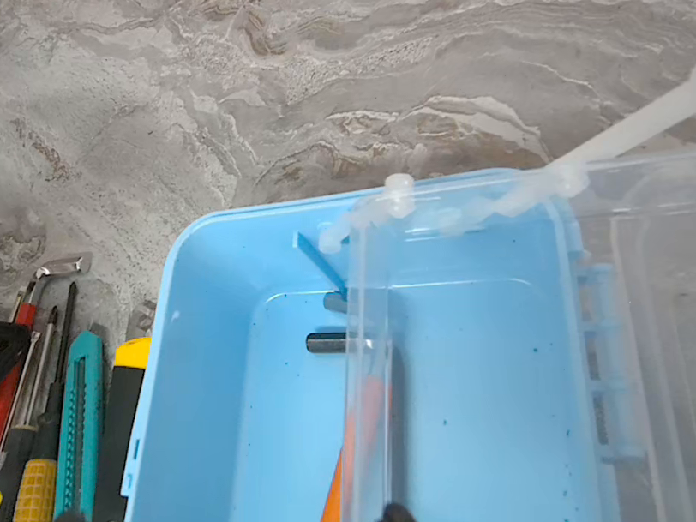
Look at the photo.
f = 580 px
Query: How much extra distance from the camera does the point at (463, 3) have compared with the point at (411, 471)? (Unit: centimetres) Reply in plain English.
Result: Depth-wise, the point at (463, 3) exceeds the point at (411, 471) by 8.4 centimeters.
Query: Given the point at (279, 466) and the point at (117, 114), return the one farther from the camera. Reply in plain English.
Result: Of the two, the point at (279, 466) and the point at (117, 114), the farther is the point at (117, 114).
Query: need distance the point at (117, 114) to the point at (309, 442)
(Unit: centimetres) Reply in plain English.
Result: From the point at (117, 114) to the point at (309, 442) it is 27.8 centimeters.
